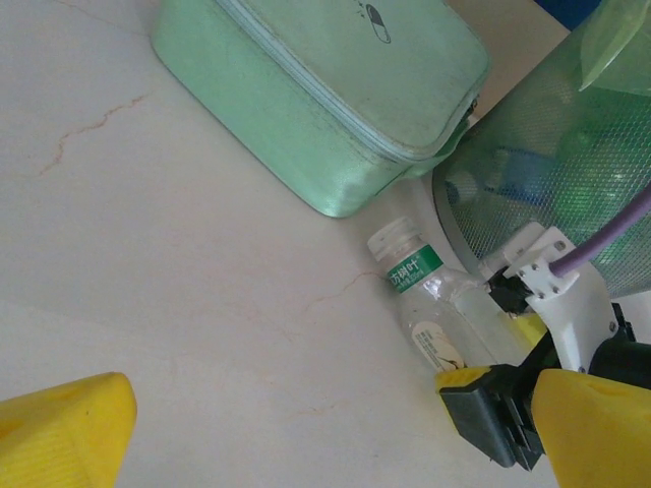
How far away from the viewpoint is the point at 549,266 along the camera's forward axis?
0.640ft

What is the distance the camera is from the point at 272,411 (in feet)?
0.770

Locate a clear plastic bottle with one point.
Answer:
(427,310)

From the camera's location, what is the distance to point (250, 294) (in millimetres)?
260

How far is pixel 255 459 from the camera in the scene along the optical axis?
0.219 metres

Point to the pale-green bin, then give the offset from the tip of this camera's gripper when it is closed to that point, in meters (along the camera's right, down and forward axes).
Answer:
[549,173], offset (0.168, -0.088, 0.207)

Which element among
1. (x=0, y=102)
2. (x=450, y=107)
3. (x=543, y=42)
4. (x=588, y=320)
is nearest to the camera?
(x=588, y=320)

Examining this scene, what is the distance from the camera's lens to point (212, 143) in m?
0.297

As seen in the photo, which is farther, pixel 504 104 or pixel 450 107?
pixel 504 104

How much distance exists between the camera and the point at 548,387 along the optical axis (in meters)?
0.088

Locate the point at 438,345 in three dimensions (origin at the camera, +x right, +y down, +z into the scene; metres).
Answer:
(0.081, 0.073, 0.287)

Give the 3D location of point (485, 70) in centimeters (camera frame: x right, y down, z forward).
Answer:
(15.4, -16.7, 38.4)

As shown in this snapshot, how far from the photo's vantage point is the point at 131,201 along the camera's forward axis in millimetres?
247

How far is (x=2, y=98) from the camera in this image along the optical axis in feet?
0.772

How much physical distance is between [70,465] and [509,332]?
28.8 cm

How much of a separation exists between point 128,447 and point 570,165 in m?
0.329

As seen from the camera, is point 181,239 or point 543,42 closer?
point 181,239

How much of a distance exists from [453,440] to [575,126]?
24.1 cm

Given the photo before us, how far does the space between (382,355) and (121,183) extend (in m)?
0.211
